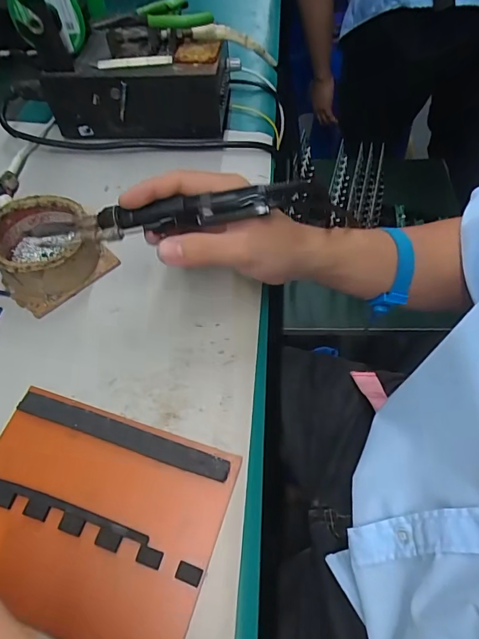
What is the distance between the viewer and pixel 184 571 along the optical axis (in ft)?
0.87

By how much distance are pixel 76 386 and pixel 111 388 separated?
0.03 meters

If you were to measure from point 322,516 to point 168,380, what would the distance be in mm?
265

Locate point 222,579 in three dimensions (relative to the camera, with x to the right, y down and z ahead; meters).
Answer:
(-0.011, 0.162, 0.266)

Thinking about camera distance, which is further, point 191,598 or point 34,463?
point 34,463

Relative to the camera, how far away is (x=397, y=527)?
13.63 inches

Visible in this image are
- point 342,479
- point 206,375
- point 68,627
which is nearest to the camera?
point 68,627

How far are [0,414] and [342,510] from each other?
1.164 feet

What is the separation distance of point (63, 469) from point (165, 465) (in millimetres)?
73

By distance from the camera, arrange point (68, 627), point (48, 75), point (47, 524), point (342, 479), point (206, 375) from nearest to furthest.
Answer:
point (68, 627), point (47, 524), point (206, 375), point (48, 75), point (342, 479)

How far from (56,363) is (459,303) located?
14.09 inches

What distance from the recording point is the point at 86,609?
10.10 inches

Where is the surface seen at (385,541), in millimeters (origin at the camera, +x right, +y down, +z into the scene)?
(120, 182, 350)

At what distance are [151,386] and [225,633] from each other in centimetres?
16.6

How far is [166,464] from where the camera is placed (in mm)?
297

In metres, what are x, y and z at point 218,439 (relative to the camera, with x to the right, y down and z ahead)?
(-0.015, 0.087, 0.309)

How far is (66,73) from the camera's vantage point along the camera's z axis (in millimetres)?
412

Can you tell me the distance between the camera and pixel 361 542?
1.176 ft

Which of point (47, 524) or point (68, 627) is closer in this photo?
point (68, 627)

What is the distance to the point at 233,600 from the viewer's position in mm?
262

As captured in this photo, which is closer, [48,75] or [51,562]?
[51,562]

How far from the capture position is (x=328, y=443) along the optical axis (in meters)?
0.52

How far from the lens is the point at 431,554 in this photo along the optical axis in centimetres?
30.7
